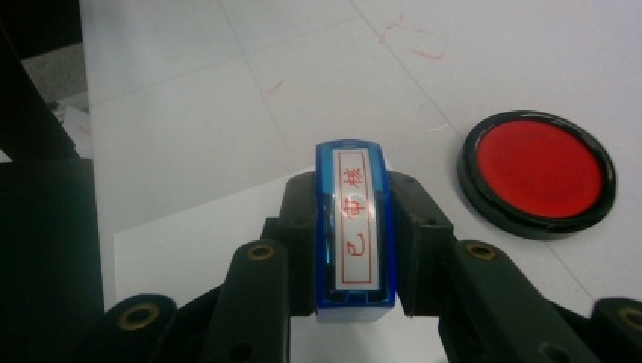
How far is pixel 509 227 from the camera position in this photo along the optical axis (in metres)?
0.152

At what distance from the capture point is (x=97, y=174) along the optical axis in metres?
0.187

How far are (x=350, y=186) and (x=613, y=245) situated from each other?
0.144 m

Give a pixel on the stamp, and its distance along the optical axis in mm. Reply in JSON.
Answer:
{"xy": [356, 227], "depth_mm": 84}

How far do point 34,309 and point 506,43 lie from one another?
0.307m

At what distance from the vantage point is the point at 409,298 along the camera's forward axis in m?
0.079

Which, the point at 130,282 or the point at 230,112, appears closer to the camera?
the point at 130,282

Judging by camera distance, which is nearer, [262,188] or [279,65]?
[262,188]

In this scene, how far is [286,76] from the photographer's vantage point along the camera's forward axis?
0.709 feet

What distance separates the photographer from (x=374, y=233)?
3.30 inches

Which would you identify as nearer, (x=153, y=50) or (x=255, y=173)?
(x=255, y=173)

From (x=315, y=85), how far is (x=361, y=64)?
0.035 metres

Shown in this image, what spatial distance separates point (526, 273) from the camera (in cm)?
14.7

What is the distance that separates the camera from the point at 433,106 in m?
0.197

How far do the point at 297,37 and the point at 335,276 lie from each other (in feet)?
0.656

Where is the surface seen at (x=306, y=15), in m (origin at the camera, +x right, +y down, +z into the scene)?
(-0.010, -0.124, 0.246)

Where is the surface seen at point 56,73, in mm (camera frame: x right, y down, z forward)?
(-953, -390, 1181)

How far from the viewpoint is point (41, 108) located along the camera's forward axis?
0.345 metres
